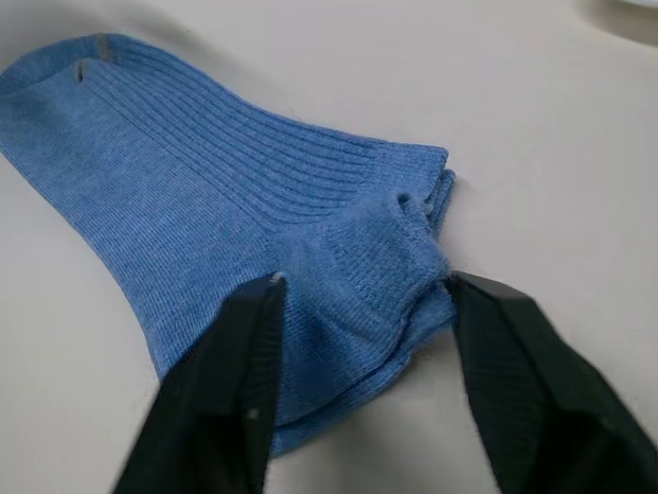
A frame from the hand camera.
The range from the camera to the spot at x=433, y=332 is 9.3 centimeters.
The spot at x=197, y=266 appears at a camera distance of 12.2 centimeters.
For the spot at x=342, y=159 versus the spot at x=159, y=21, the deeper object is the spot at x=159, y=21.
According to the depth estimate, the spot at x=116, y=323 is 12.6 centimeters from the camera.
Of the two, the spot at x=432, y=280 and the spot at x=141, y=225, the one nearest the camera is the spot at x=432, y=280.
